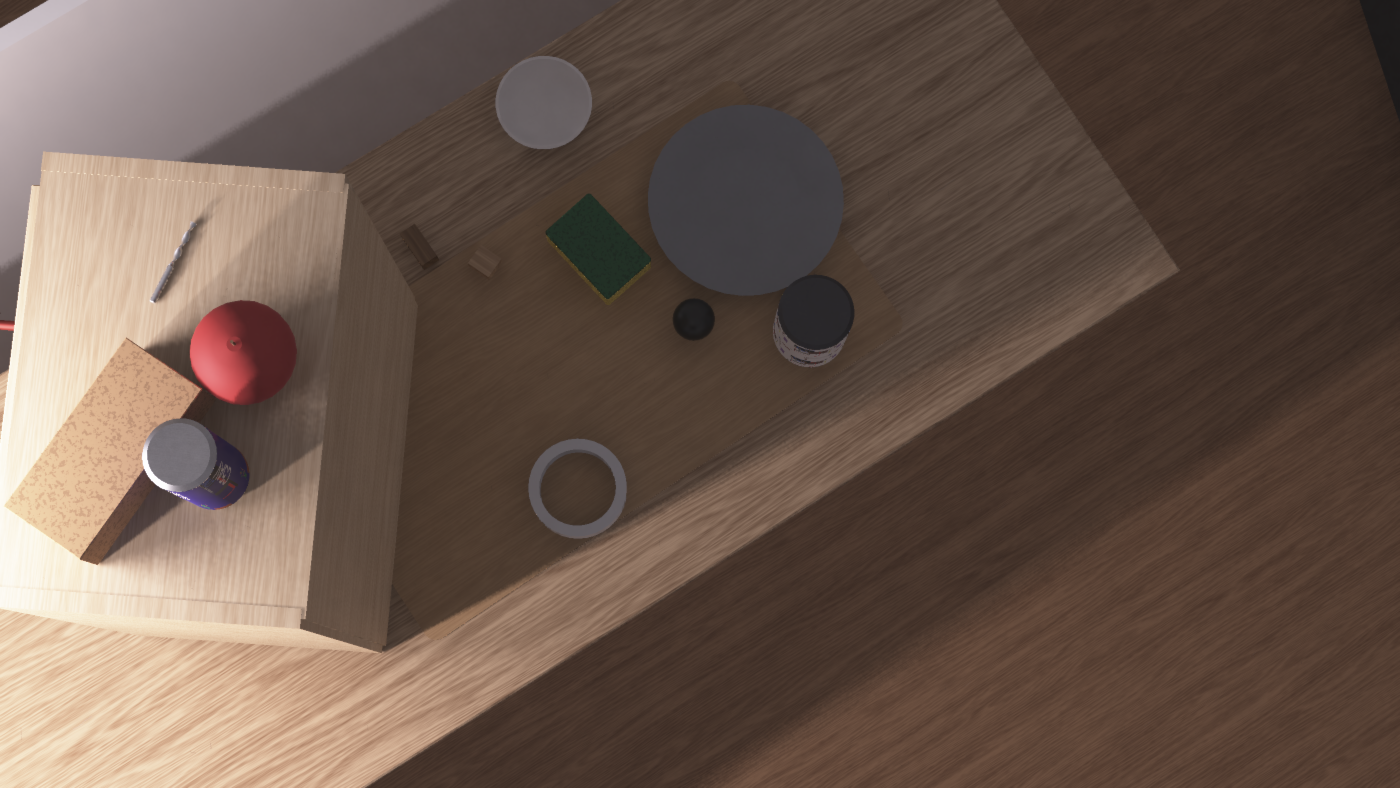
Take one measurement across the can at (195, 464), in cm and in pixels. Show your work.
Actual size ≈ 5.1 cm
Edges: (180, 496), (212, 432)
Size in pixels = sqrt((212 - 180)^2 + (496 - 432)^2) = 72 px
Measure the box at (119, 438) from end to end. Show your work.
Actual size ≈ 15.4 cm
Edges: (49, 537), (170, 368)
Size in pixels = sqrt((170 - 49)^2 + (537 - 368)^2) = 208 px
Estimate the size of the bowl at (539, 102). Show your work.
Actual size ≈ 9.7 cm
Edges: (496, 102), (591, 102)
Size in pixels = 591 - 496 = 95 px
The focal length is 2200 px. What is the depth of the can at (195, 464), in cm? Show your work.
Depth = focal length * actual size / size in pixels = 2200 * 5.1 / 72 = 155.8 cm
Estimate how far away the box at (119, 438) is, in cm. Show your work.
Depth = focal length * actual size / size in pixels = 2200 * 15.4 / 208 = 162.9 cm
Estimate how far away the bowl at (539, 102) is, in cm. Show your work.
Depth = focal length * actual size / size in pixels = 2200 * 9.7 / 95 = 224.6 cm
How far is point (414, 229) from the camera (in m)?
2.219
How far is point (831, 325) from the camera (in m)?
2.118
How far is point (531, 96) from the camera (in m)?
2.261
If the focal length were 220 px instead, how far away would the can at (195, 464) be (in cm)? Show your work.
Depth = focal length * actual size / size in pixels = 220 * 5.1 / 72 = 15.6 cm
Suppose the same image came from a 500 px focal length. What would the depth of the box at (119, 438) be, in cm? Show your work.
Depth = focal length * actual size / size in pixels = 500 * 15.4 / 208 = 37.0 cm
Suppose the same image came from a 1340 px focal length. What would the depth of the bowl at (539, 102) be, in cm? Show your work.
Depth = focal length * actual size / size in pixels = 1340 * 9.7 / 95 = 136.8 cm
